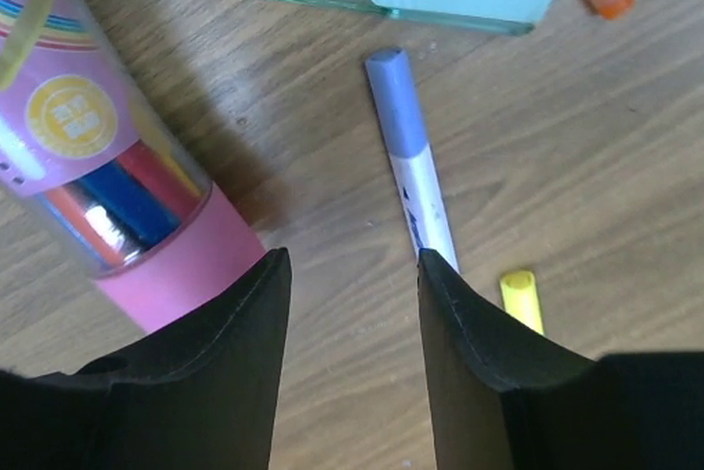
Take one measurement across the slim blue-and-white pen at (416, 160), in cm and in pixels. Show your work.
Actual size: about 1.3 cm
Edge pixels: (392, 167), (432, 157)
Size in the image = sqrt((432 - 392)^2 + (167 - 157)^2) = 41 px
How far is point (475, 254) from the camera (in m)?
0.194
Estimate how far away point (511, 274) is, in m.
0.198
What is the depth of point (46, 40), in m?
0.118
